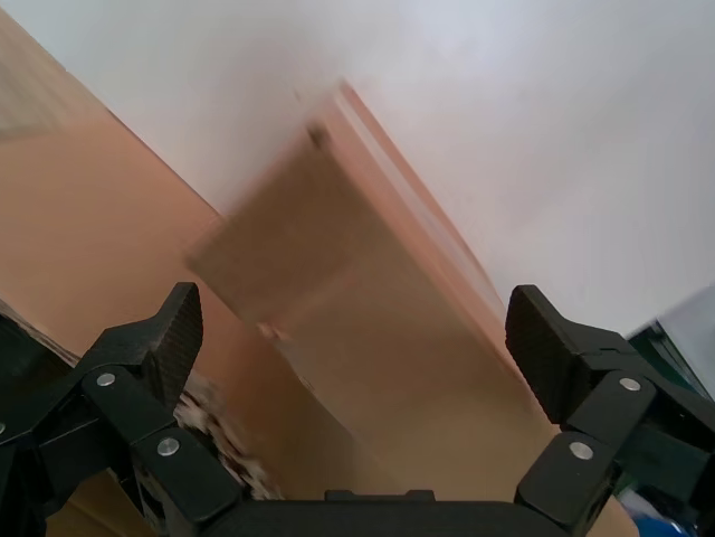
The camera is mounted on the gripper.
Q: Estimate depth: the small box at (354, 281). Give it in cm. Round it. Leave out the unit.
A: 14
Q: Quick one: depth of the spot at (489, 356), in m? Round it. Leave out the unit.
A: 0.15
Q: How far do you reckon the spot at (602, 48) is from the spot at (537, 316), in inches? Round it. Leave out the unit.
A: 11
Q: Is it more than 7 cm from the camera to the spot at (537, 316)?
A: Yes
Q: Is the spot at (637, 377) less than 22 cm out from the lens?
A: Yes
